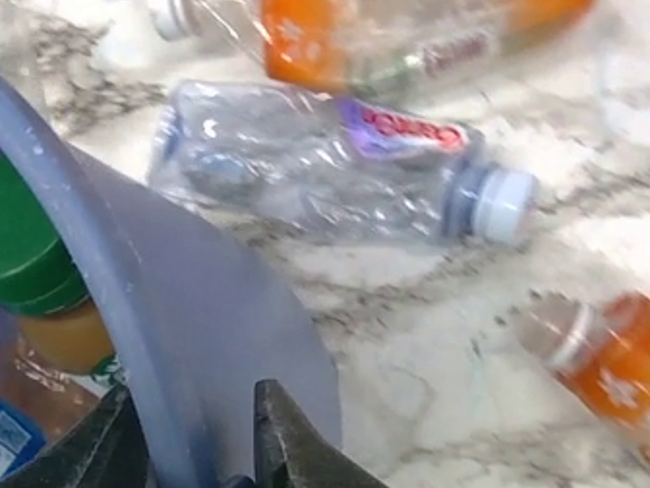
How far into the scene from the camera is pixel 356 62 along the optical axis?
13.60 inches

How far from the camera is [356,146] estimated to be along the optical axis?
1.200 ft

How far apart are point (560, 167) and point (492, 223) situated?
5.8 centimetres

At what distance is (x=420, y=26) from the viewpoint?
0.334 m

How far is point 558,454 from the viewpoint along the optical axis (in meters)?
0.352

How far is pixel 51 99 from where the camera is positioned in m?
0.415

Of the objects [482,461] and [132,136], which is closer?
[482,461]

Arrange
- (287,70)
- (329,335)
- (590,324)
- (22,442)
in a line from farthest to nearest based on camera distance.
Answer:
(329,335) → (287,70) → (590,324) → (22,442)

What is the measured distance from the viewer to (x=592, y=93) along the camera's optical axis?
0.364m

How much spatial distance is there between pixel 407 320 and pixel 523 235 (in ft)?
0.215

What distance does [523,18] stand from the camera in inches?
12.61

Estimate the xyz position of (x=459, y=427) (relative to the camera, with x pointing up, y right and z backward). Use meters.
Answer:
(-0.086, 0.062, -0.360)

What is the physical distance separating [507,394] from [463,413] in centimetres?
2.2

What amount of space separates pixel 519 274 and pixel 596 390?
7.6cm

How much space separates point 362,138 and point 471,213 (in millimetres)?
65

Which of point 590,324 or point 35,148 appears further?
point 590,324

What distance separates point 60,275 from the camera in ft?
0.555

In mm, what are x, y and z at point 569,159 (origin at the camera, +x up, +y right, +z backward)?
(37, 110, -363)

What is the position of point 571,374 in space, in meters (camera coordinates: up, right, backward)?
(-0.052, 0.097, -0.311)

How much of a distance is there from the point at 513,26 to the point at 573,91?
2.36 inches

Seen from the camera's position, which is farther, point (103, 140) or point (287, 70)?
point (103, 140)

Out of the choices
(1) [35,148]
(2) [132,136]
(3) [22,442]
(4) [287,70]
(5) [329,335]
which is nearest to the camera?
(1) [35,148]

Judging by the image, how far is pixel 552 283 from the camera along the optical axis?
1.179 ft
